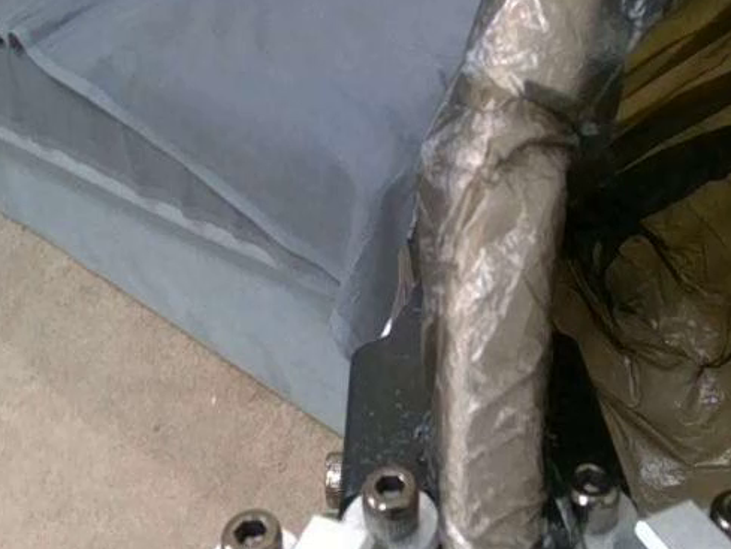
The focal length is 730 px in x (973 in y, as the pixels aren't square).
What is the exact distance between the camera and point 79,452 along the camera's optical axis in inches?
28.94

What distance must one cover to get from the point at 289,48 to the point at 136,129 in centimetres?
14.1

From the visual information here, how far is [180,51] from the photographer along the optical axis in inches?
21.92

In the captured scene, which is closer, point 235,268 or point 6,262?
point 235,268

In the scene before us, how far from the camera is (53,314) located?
886mm

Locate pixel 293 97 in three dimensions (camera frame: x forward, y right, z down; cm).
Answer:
(48.0, -4.8, -8.7)

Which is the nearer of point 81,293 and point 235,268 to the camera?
point 235,268

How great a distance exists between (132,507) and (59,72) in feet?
0.98

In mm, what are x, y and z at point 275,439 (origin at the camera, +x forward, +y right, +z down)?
(684, -85, 116)

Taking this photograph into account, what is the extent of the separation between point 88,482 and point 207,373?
135 mm

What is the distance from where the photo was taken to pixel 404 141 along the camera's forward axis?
17.55 inches

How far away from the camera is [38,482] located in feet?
2.37

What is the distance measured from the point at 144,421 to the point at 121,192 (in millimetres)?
186

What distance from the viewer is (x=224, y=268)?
628 millimetres

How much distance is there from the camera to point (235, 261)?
60.5cm

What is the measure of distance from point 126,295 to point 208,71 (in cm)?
40.8

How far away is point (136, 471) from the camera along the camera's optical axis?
2.297 ft

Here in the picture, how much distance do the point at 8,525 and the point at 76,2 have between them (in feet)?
1.23

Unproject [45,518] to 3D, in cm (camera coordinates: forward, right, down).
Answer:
(69.4, -30.2, 17.2)

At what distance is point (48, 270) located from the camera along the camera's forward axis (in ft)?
3.11
